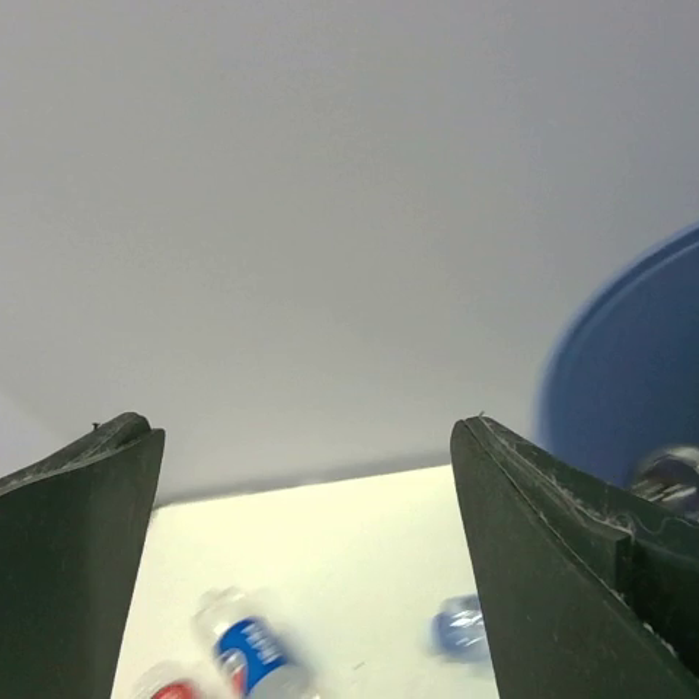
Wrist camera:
- Does the bottle at (460, 641) lie closer than 60 centimeters to the tips of the claw? Write 1 for yes and 0 for no.
- 1
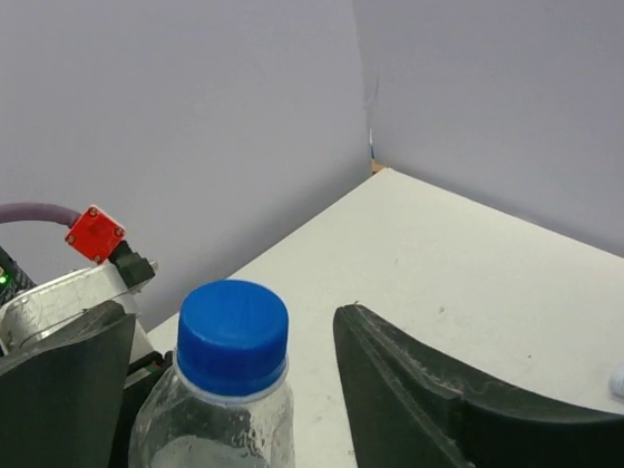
- Does the bottle at (211, 459) lie closer than 9 centimeters to the tips of the claw? Write 1 for yes and 0 for no.
- 1
